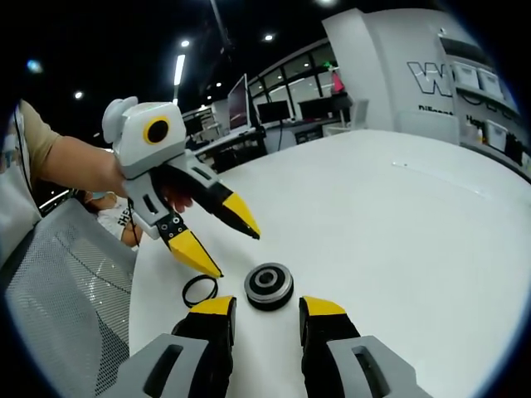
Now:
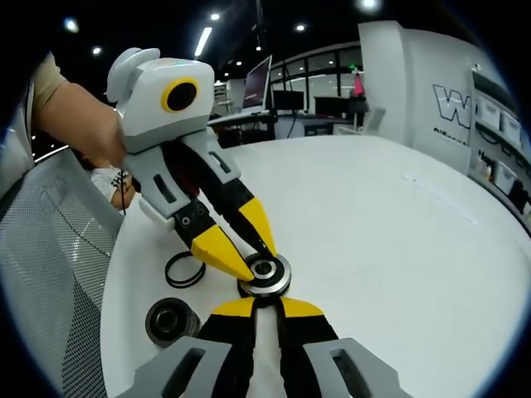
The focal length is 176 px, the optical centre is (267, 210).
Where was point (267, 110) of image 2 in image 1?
[253, 128]
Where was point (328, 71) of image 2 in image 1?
[305, 74]
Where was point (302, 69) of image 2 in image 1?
[280, 77]
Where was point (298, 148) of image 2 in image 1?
[288, 157]
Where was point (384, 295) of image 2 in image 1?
[387, 282]
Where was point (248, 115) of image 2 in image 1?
[236, 136]
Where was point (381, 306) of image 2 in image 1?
[385, 293]
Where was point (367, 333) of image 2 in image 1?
[375, 321]
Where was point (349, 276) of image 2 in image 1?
[350, 271]
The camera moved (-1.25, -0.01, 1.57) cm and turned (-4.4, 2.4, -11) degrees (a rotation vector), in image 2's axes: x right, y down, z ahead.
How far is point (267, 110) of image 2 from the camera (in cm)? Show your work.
Same point in image 1: (253, 128)
Lens distortion: too large to triangulate
Estimated depth ≈ 57.3 cm
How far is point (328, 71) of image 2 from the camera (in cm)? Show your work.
Same point in image 1: (305, 74)
Lens distortion: too large to triangulate
Estimated depth ≈ 248.2 cm
